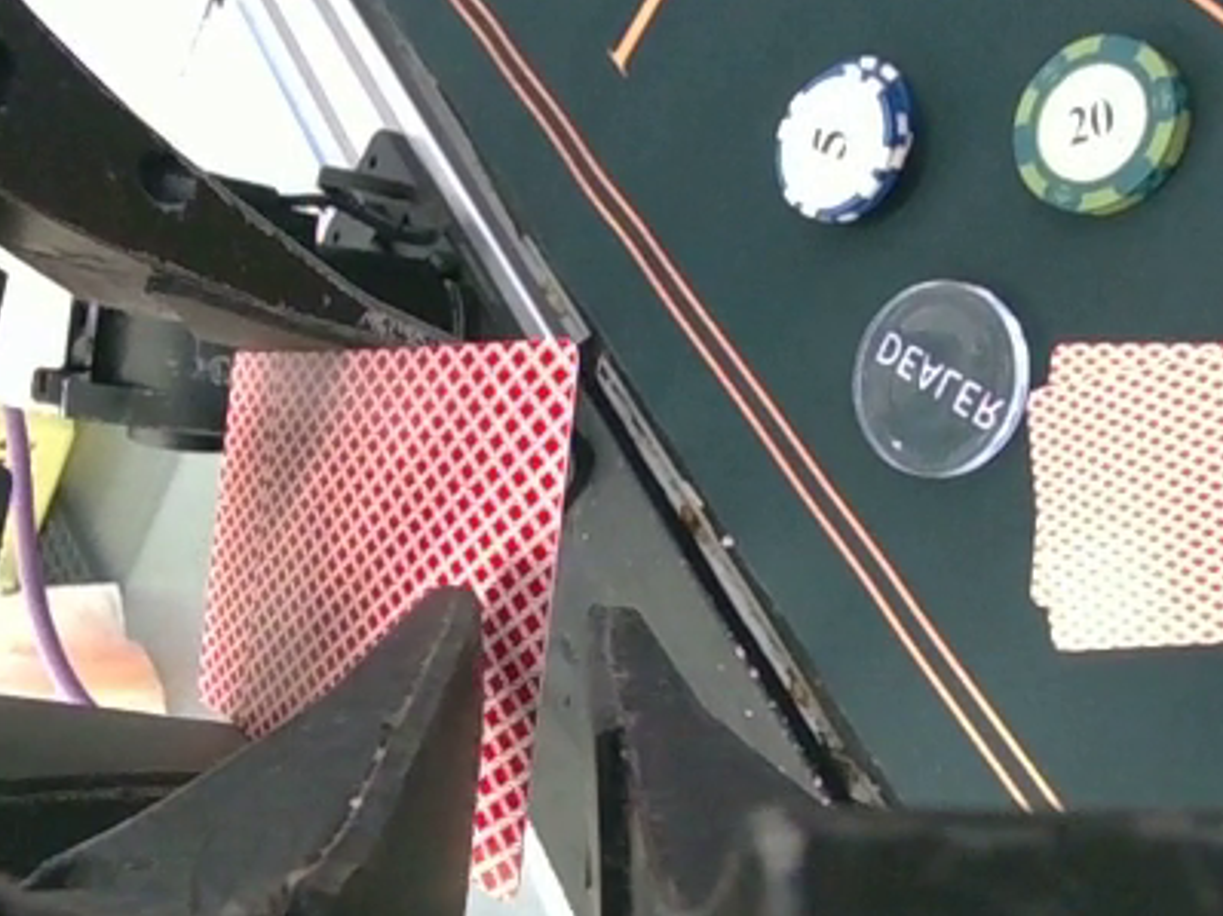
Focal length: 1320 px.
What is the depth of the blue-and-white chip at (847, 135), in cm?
35.5
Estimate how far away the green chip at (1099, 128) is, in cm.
28.4
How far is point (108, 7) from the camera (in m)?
0.69
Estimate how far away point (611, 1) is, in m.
0.45
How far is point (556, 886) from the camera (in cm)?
45.2
